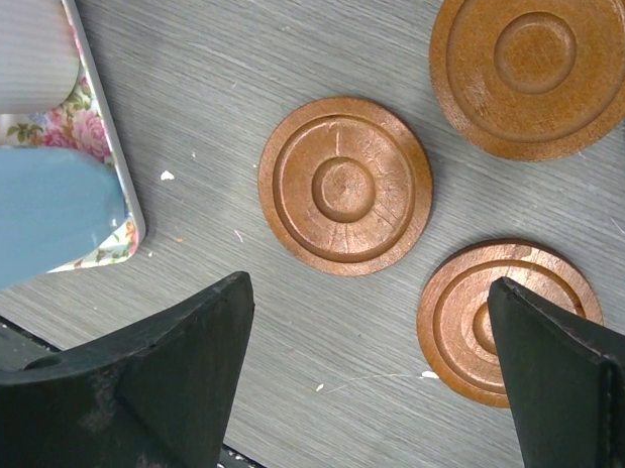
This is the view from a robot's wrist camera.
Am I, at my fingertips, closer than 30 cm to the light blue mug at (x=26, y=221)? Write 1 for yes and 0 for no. 1
